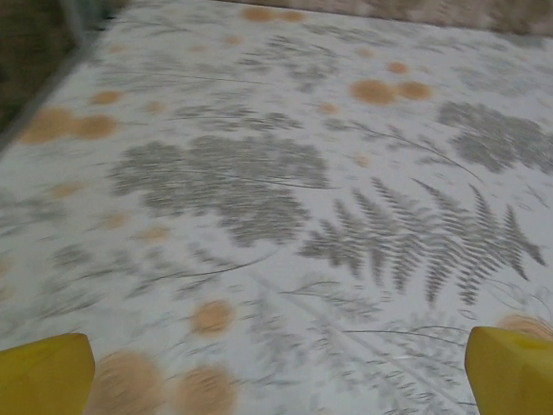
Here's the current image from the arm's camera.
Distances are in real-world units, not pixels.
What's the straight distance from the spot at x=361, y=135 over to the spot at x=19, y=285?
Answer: Approximately 10.1 in.
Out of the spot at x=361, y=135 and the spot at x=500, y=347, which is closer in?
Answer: Should be the spot at x=500, y=347.
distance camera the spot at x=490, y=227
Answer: Somewhere near 9.9 in.
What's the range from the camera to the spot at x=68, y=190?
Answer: Close to 9.8 in.
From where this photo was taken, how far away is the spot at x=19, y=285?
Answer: The camera is 8.0 in from the spot at x=19, y=285.
